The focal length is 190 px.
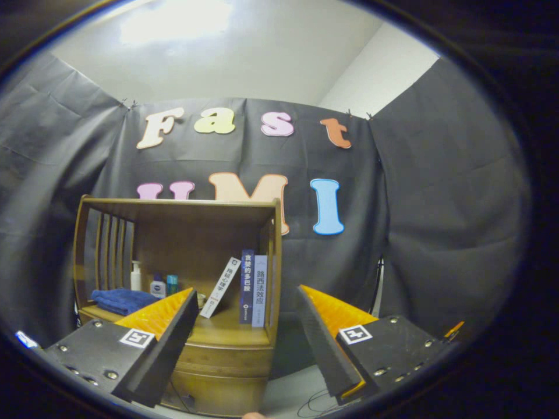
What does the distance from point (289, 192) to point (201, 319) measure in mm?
705

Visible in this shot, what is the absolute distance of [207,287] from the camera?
65.2 cm

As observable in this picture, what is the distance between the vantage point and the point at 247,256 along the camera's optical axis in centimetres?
51.9

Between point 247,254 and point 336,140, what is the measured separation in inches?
37.09

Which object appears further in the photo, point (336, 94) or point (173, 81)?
point (336, 94)

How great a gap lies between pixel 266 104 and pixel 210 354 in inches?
55.16

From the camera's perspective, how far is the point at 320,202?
35.62 inches

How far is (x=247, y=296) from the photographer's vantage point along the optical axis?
1.578 ft

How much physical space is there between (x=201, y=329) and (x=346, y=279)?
0.69 m

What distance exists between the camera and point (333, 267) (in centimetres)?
81.8

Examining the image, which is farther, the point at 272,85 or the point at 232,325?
the point at 272,85

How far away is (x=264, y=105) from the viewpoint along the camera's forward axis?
3.476ft

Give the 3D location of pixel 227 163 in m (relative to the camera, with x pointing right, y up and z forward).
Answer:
(-0.245, 0.256, 0.872)

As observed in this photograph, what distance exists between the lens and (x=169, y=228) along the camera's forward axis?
0.69 m

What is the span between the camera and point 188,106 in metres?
0.95

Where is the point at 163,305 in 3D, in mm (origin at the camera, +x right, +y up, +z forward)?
(-74, -73, 93)

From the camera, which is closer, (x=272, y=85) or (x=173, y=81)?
(x=173, y=81)

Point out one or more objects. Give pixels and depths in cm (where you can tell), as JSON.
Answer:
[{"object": "small wooden cabinet", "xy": [219, 355], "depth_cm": 28.4}, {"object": "countertop", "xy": [225, 333], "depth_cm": 39.3}, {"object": "thin cable", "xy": [315, 402]}, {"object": "folded blue towel", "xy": [121, 300], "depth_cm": 34.7}]
